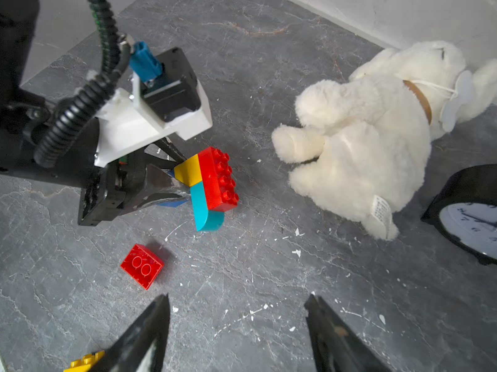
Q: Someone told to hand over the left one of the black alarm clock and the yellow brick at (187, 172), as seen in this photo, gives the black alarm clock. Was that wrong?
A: yes
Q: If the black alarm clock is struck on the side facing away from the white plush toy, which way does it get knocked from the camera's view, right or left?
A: left
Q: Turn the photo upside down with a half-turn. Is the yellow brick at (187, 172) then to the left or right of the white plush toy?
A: right
